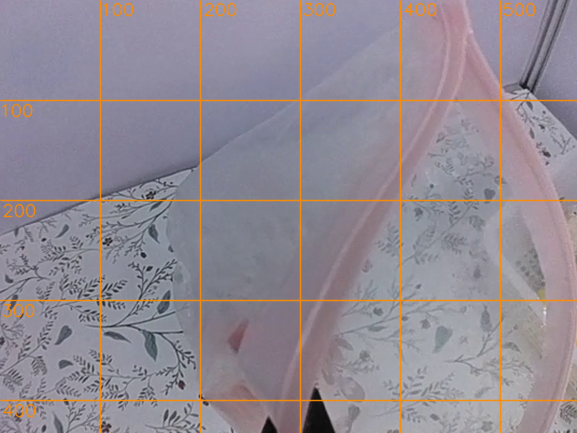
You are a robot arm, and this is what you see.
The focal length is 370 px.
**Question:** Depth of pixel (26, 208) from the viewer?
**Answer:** 0.478 meters

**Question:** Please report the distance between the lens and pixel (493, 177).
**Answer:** 0.486 meters

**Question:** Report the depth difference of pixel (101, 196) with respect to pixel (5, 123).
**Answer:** 0.155 meters

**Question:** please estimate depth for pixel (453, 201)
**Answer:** 0.467 meters

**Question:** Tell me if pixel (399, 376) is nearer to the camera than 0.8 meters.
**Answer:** yes

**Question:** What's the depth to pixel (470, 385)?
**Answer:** 0.333 meters

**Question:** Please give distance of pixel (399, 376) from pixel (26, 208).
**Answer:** 0.574 meters

